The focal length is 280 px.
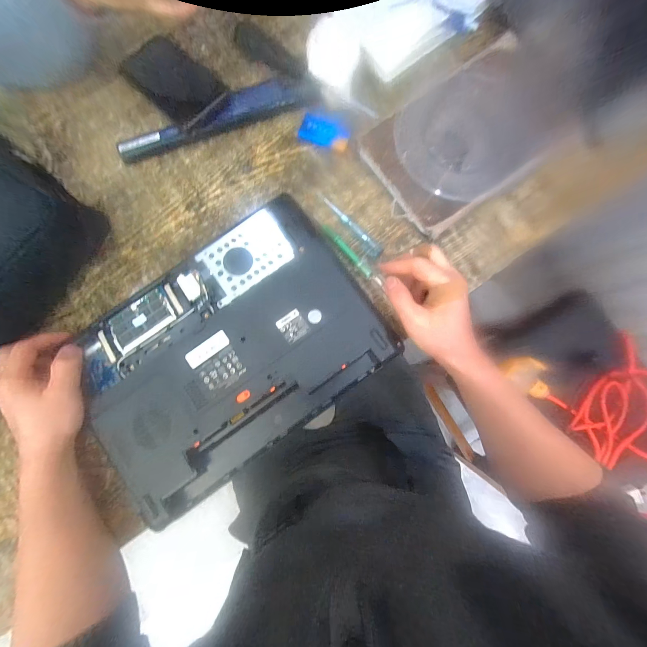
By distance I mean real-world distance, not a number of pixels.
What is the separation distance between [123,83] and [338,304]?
434 millimetres

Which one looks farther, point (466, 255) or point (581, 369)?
point (581, 369)

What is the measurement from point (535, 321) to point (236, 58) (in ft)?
2.383

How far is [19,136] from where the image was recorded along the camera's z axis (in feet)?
1.246

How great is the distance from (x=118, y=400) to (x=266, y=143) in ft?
1.184

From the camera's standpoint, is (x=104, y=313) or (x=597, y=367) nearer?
(x=104, y=313)

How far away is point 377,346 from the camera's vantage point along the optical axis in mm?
307

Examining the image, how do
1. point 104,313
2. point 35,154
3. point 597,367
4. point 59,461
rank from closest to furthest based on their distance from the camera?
point 59,461 → point 104,313 → point 35,154 → point 597,367

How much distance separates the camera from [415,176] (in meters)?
0.345

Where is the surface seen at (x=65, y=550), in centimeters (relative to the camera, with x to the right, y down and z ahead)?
(-26.4, 23.2, 28.6)

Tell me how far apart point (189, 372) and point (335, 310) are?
0.572 feet

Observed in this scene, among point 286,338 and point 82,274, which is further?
point 82,274

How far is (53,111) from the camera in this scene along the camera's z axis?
387 mm

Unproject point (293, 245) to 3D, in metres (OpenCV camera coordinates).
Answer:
(-0.036, -0.092, 0.329)

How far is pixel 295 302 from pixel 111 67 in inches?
16.84

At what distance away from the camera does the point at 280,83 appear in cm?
37.0

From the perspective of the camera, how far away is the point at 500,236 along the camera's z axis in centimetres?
35.1

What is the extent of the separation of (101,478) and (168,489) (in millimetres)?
95

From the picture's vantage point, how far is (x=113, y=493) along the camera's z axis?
326 millimetres

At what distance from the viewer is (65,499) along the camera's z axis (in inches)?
11.38

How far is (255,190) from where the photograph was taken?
0.365 m

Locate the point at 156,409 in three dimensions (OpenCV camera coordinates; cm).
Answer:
(-17.7, 9.2, 29.7)

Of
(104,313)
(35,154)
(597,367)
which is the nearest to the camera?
(104,313)
